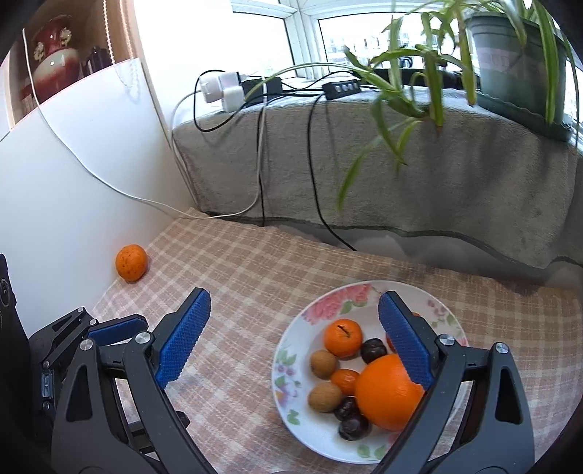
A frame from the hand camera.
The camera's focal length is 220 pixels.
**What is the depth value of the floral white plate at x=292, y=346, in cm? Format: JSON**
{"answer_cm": 18.8}

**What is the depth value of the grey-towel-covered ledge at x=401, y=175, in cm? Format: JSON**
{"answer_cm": 22.3}

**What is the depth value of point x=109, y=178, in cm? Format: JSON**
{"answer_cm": 31.7}

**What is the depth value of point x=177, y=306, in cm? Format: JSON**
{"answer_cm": 28.4}

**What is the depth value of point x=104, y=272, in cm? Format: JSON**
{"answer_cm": 32.9}

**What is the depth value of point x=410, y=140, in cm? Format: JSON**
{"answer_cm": 19.3}

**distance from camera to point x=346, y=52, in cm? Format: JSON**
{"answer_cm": 12.6}

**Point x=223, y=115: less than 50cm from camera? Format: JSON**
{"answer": true}

